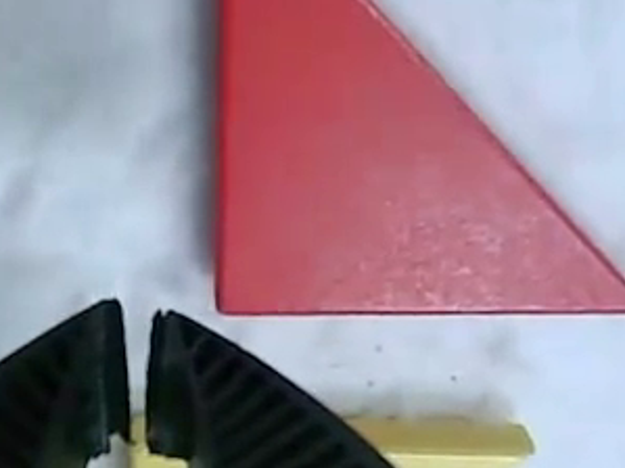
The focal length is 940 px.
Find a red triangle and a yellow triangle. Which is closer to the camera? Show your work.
Red triangle: pixel (366, 180), depth ≈ 13.7 cm
Yellow triangle: pixel (431, 454), depth ≈ 15.7 cm
Comparison: 13.7 < 15.7
Closer to the camera: red triangle
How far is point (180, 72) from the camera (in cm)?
14.0
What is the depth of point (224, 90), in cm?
13.2
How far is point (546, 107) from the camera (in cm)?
14.2
